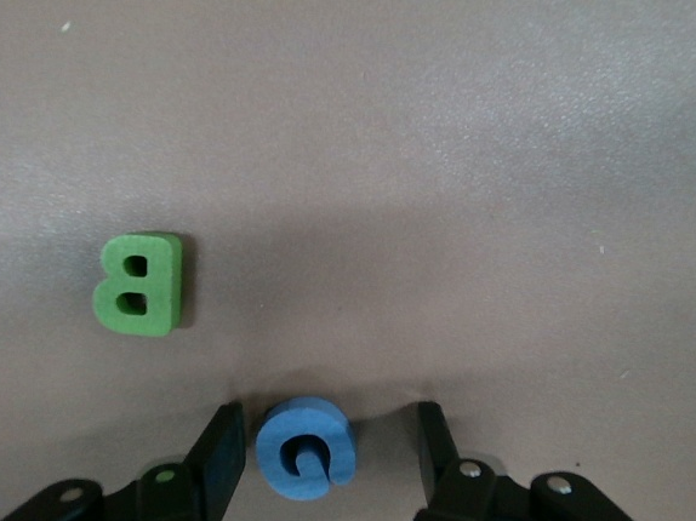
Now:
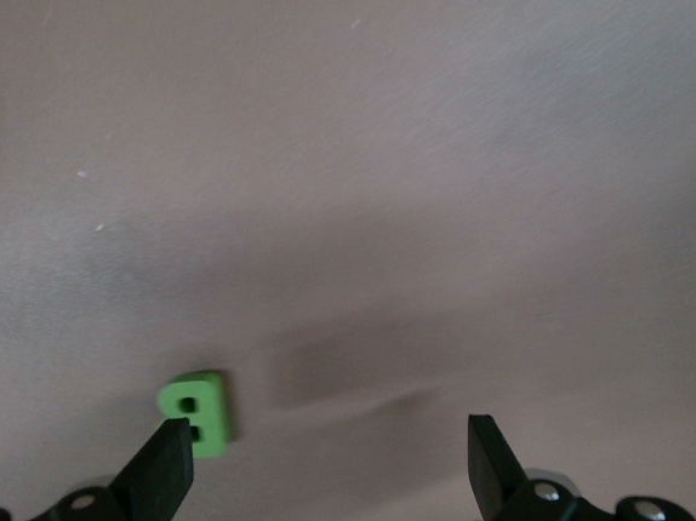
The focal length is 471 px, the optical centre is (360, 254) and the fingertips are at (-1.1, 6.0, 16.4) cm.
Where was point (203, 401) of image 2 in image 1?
[157, 264]
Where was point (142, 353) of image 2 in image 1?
[95, 195]
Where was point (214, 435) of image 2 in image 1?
[160, 310]
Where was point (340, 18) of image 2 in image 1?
out of view
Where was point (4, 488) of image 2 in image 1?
out of view
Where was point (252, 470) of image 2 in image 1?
[199, 365]
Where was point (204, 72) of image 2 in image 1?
out of view
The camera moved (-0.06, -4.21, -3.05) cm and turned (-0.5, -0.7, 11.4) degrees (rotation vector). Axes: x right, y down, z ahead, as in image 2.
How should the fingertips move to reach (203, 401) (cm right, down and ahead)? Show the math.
In image 1: (157, 264)
Lens distortion: small
With the camera's turn undone = (157, 264) rotated by (0.5, 0.7, -11.4) degrees = (169, 299)
Disparity in y = 299 − 401 = -102 px
Pixels from centre = 299 − 254 = 45 px
Depth = (focal length × move down − pixels from centre × move ahead) ÷ disparity = (471 × (-4.21) − 45 × (-3.05)) ÷ (-102) = (-1982.91 − (-137.25)) ÷ (-102) = -1845.66 ÷ (-102) = 18.1 cm
Right of the camera = (x − centre x) × depth ÷ focal length = (203 − 360) × 18.1 ÷ 471 = -6.0 cm
Down from the camera = (y − centre y) × depth ÷ focal length = (401 − 254) × 18.1 ÷ 471 = 5.6 cm
Offset = (right, down, depth) − fingertips = (-6.0, 5.6, 18.1) − (-1.1, 6.0, 16.4) = (-4.9, -0.4, 1.7) cm
Is that point where the fingertips would close? no
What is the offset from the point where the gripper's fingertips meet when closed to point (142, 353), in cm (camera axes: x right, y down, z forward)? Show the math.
In image 1: (95, 195)
Lens distortion: small
With the camera's turn undone = (95, 195) rotated by (0.5, 0.7, -11.4) degrees = (96, 244)
Disparity in y = 244 − 353 = -109 px
Pixels from centre = 244 − 254 = -10 px
Depth = (focal length × move down − pixels from centre × move ahead) ÷ disparity = (471 × (-4.21) − (-10) × (-3.05)) ÷ (-109) = (-1982.91 − 30.5) ÷ (-109) = -2013.41 ÷ (-109) = 18.5 cm
Right of the camera = (x − centre x) × depth ÷ focal length = (142 − 360) × 18.5 ÷ 471 = -8.6 cm
Down from the camera = (y − centre y) × depth ÷ focal length = (353 − 254) × 18.5 ÷ 471 = 3.9 cm
Offset = (right, down, depth) − fingertips = (-8.6, 3.9, 18.5) − (-1.1, 6.0, 16.4) = (-7.5, -2.1, 2.1) cm
Is that point where the fingertips would close? no
